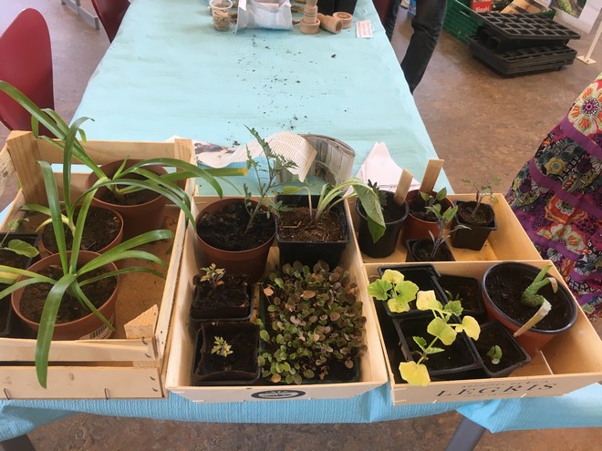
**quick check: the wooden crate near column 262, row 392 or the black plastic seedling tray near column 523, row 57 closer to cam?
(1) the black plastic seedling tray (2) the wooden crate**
(2)

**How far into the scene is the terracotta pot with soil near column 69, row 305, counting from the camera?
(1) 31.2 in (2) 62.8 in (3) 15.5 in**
(1)

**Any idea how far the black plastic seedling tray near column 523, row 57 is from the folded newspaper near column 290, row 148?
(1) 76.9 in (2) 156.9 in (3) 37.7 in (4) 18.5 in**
(1)

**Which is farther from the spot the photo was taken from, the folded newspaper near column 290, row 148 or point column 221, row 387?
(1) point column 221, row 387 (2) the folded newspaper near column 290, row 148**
(2)

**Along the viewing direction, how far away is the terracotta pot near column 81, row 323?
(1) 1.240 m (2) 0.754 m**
(2)

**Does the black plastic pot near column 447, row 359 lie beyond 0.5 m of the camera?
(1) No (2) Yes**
(2)

